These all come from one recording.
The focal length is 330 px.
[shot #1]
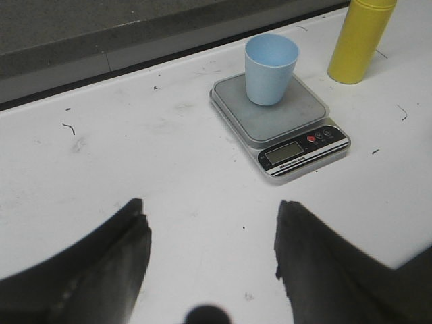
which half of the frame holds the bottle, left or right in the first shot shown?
Right.
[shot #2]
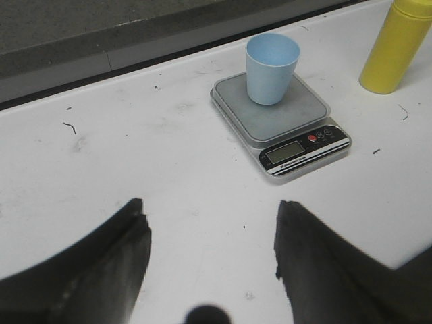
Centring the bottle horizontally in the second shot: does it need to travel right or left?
Left.
